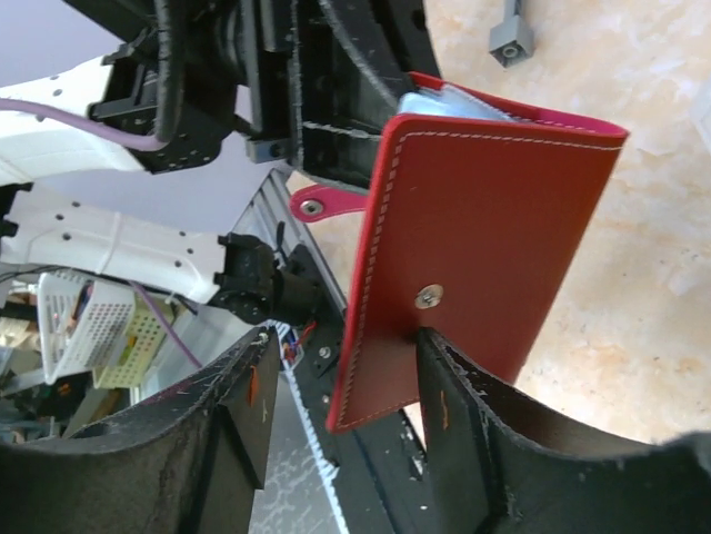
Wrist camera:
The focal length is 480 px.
The depth at the red card holder at (484,213) is 128 mm.
The spot at pixel (681,135) sits 350 mm from the camera.
In the real scene, the spot at pixel (619,137) and the red card holder at (484,213) are separated by 41 mm, point to point.
From the viewpoint of this photo, the spot at pixel (619,137) is 126 mm away.
The depth at the spot at pixel (392,43) is 182 mm.
From the lens, the spot at pixel (261,237) is about 792 mm away.
